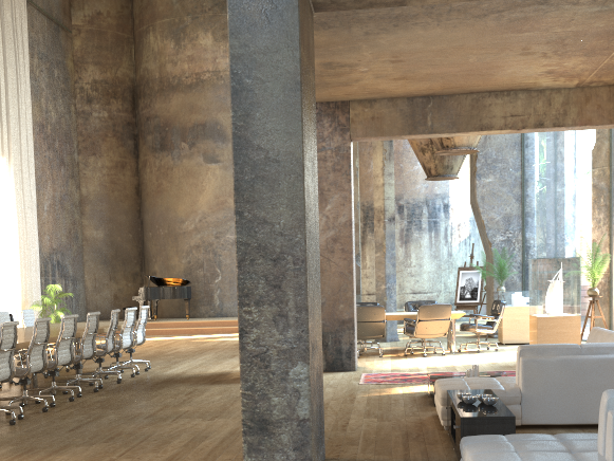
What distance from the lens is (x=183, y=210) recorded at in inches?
1083

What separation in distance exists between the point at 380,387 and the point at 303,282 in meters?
5.80

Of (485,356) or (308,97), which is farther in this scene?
(485,356)

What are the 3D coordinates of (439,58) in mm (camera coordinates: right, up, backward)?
(1523, 1960, -11269)

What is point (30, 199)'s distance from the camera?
23457 millimetres

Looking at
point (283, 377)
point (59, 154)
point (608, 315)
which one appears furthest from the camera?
point (59, 154)

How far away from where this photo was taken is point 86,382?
11.7 metres

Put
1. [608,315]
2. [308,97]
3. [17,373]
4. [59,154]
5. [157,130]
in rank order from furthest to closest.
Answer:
1. [157,130]
2. [59,154]
3. [608,315]
4. [17,373]
5. [308,97]

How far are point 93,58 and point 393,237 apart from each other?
1307 cm

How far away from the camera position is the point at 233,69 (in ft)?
19.4

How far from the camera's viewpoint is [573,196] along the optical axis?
28424 mm

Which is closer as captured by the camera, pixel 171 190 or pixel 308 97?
pixel 308 97

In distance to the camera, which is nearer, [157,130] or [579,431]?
[579,431]

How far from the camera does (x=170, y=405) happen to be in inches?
399

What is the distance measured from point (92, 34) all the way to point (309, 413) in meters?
24.6

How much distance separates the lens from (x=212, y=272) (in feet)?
89.3

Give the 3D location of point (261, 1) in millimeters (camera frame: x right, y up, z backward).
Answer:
(-282, 1375, -5910)

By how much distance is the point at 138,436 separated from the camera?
808 centimetres

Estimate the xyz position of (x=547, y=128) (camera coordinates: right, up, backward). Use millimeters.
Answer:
(3317, 1373, -13330)

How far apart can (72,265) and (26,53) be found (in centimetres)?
612

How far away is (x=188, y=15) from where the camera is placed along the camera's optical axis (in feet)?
90.8

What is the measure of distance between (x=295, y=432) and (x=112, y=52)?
24.7 m

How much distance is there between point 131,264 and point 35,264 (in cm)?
546
